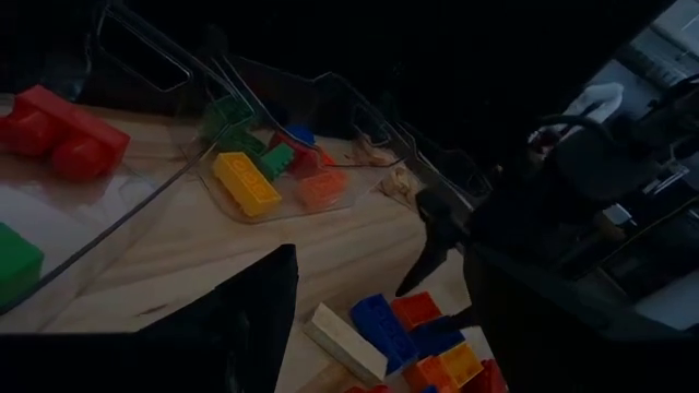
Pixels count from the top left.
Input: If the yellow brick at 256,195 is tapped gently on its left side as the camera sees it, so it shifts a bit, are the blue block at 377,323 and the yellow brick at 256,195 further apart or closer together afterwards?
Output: closer together
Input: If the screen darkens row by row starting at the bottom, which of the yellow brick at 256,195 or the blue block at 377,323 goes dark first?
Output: the blue block
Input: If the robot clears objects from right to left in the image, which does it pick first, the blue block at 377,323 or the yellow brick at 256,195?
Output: the blue block
